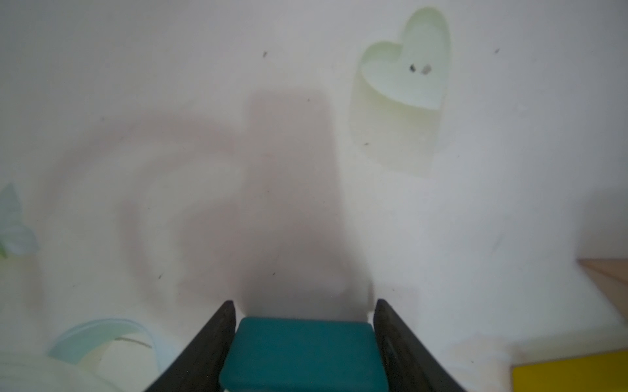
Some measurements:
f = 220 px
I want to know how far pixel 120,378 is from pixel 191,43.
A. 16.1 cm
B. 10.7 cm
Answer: A.
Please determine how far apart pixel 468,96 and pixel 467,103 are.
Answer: 0.2 cm
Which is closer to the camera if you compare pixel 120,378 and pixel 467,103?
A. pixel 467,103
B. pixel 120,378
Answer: A.
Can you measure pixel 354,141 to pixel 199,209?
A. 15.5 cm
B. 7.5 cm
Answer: B.
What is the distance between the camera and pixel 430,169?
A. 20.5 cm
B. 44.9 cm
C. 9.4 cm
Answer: C.
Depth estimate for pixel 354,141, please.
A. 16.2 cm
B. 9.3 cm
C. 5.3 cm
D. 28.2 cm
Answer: B.
